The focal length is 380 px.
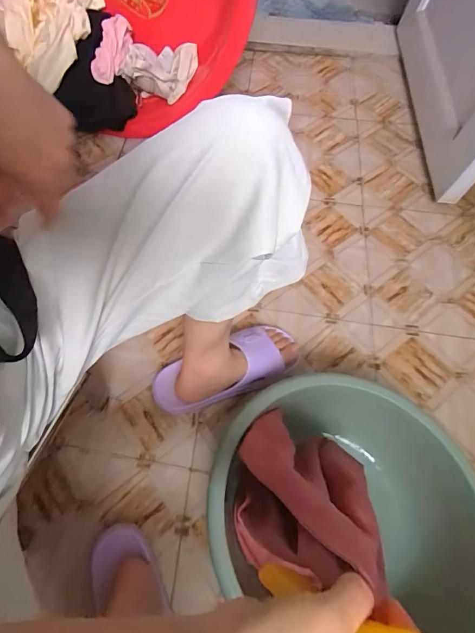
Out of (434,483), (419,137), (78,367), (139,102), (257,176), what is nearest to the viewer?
(257,176)

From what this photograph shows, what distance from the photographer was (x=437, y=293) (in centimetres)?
79.9

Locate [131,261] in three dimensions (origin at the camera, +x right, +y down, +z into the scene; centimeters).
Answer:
(-10.8, -5.9, 35.2)

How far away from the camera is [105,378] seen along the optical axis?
67.0 centimetres

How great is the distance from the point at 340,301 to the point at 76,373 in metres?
0.54

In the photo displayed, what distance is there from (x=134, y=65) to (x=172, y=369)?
665mm

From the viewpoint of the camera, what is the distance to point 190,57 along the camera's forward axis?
82.1 centimetres

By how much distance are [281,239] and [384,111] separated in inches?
33.76

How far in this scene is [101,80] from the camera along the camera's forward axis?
0.75 meters

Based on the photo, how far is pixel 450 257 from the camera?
2.738ft

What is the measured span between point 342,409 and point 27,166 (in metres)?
0.58

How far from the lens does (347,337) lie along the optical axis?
2.460 feet

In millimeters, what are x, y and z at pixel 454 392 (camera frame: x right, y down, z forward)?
(356, 113, 723)

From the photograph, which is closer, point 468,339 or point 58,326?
point 58,326

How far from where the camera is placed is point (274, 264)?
17.38 inches

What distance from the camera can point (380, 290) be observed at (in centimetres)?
79.6

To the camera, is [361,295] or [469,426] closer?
[469,426]

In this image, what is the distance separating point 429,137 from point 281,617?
100.5 cm

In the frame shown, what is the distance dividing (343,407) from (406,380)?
0.479ft

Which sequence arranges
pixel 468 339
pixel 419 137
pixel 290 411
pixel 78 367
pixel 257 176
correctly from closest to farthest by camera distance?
pixel 257 176 → pixel 78 367 → pixel 290 411 → pixel 468 339 → pixel 419 137

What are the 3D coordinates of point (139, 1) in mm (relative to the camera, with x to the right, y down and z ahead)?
(-243, -776, 787)

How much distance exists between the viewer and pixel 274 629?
0.809 feet

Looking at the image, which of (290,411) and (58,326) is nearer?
(58,326)
